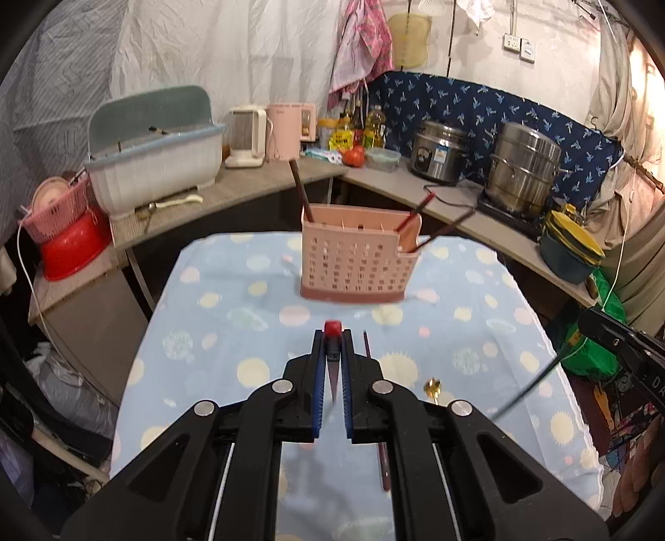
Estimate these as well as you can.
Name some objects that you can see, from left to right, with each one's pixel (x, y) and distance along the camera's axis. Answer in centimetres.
white plastic dish box: [145, 148]; 42.9 cm
white blender: [247, 144]; 81.1 cm
pink utensil basket: [351, 254]; 37.6 cm
dark wooden chopstick: [382, 455]; 23.8 cm
gold spoon: [432, 387]; 30.9 cm
silver rice cooker: [439, 151]; 90.8 cm

